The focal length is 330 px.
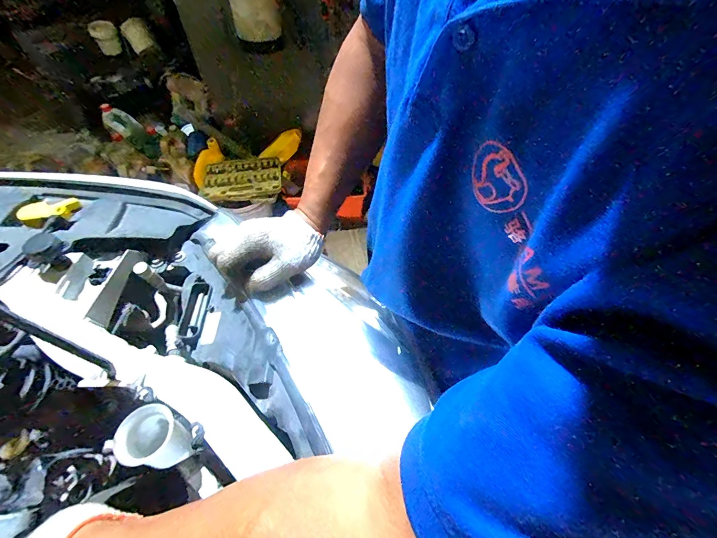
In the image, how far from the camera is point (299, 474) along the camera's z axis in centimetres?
22.4

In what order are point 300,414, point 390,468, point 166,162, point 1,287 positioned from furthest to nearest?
point 166,162
point 1,287
point 300,414
point 390,468

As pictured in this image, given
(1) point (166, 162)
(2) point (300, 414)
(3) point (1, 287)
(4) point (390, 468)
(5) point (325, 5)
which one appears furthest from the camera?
(1) point (166, 162)

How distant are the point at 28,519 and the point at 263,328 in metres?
0.27

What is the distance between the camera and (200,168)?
1536mm

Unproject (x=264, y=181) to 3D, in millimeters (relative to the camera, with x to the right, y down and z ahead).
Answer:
(-402, -372, 1412)

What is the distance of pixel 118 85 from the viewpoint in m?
1.77

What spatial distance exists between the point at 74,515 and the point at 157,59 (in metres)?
2.21

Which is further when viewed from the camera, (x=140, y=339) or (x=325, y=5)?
(x=325, y=5)

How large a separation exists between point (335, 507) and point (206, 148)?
1.78m

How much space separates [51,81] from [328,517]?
2187 millimetres

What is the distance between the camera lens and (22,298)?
40.2 centimetres

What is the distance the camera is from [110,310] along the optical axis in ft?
1.38

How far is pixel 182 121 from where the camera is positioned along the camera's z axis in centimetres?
190.0

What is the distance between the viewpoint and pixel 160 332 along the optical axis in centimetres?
46.7

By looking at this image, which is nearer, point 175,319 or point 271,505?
point 271,505

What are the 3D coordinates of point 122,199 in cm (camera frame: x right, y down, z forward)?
(-37.3, -10.9, 52.3)

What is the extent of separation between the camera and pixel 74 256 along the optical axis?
0.44 m

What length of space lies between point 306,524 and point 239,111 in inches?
74.90

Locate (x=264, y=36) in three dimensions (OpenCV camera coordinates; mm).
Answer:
(-402, -987, 1412)

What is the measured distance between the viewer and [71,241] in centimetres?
44.5

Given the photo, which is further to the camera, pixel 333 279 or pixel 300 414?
pixel 333 279

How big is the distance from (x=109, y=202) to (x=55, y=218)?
7.1cm
